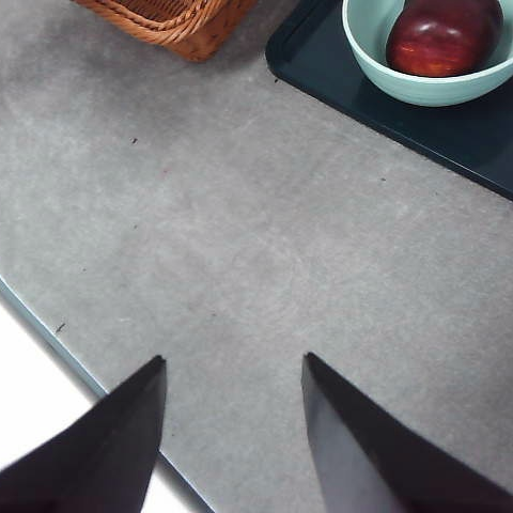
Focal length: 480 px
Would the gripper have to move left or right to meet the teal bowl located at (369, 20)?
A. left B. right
B
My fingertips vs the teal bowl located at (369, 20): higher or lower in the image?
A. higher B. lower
B
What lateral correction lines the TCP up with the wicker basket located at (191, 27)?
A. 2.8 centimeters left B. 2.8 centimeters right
A
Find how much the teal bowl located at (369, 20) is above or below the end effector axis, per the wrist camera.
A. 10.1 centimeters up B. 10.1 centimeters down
A
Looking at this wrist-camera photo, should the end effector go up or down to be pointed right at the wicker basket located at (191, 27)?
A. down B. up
B
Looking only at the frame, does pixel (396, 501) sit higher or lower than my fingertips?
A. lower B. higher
A
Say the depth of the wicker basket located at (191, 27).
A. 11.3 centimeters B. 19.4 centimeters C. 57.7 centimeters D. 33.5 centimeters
D
